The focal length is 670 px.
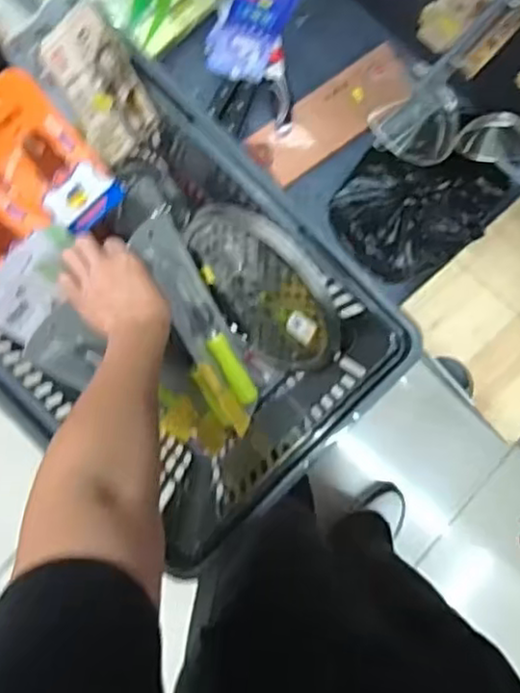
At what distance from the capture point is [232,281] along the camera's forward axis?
0.81m

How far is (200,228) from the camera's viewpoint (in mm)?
795

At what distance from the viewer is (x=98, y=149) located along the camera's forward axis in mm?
678

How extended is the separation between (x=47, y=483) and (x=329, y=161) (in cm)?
95.3

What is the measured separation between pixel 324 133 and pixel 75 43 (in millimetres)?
711

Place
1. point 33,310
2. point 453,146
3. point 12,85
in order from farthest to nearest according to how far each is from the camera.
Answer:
point 453,146
point 33,310
point 12,85

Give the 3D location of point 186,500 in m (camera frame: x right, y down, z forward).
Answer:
(-0.082, 0.165, 0.763)

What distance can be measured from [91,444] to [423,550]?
4.181 feet

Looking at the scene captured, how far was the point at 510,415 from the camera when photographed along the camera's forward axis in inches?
51.09

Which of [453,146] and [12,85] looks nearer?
[12,85]

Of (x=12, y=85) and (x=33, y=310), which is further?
(x=33, y=310)

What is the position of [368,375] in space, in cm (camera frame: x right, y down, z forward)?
(10.6, 2.5, 66.8)

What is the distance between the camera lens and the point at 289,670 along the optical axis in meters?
0.61

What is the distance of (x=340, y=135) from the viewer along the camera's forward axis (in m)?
1.21

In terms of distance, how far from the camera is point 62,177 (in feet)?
2.21

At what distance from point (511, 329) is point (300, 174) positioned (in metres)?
0.50

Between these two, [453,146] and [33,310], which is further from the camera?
[453,146]

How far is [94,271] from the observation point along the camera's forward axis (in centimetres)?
66.2

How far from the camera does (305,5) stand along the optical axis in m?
1.26

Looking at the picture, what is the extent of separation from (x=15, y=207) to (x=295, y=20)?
84.2cm

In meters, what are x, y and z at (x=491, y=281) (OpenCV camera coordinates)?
(0.439, -0.131, 1.271)

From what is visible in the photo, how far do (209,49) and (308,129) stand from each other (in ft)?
0.80

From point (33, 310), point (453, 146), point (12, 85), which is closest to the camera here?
point (12, 85)
